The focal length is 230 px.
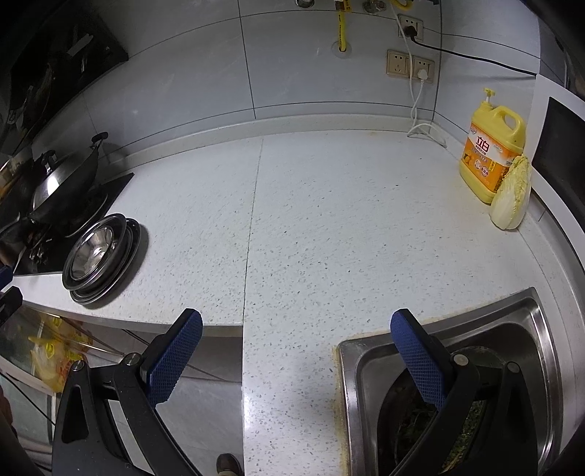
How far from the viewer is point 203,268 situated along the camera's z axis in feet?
0.994

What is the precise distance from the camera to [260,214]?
1.205ft

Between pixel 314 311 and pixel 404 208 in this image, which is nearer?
pixel 314 311

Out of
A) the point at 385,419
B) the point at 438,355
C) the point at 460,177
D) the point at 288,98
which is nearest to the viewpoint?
the point at 438,355

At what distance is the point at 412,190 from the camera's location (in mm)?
388

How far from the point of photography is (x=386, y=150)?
502mm

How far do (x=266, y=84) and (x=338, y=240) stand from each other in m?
0.494

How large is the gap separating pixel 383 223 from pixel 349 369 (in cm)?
22.7

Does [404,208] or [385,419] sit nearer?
[385,419]

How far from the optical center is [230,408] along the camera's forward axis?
0.805 meters

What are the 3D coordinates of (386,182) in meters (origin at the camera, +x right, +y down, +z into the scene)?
(0.183, -0.127, 0.408)

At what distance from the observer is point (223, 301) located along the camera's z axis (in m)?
0.267

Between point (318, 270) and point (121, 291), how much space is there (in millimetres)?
319

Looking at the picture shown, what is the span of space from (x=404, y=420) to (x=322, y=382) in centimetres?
10.5

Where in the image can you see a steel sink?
[515, 338]

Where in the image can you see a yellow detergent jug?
(490, 154)

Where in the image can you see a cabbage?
[512,194]

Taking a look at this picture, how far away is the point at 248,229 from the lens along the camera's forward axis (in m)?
0.346

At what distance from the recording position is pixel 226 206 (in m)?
0.391

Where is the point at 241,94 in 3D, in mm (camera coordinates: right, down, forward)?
(-148, -427, 515)
